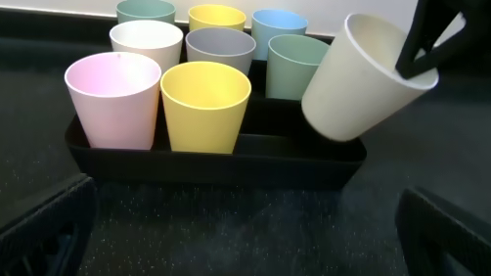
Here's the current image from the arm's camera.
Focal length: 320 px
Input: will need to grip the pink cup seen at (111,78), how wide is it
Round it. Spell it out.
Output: seven centimetres
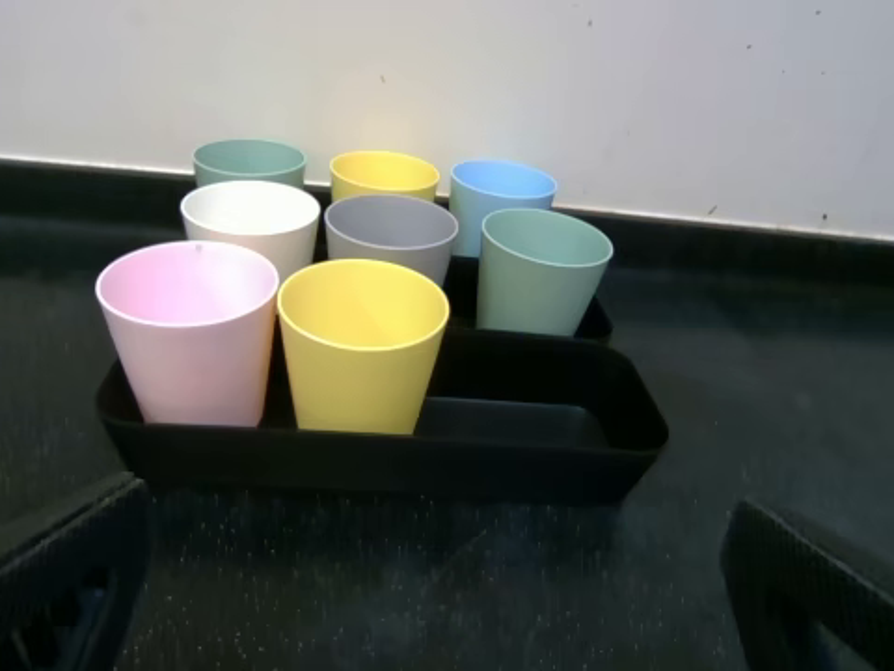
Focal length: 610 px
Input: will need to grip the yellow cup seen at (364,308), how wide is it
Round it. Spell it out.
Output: seven centimetres
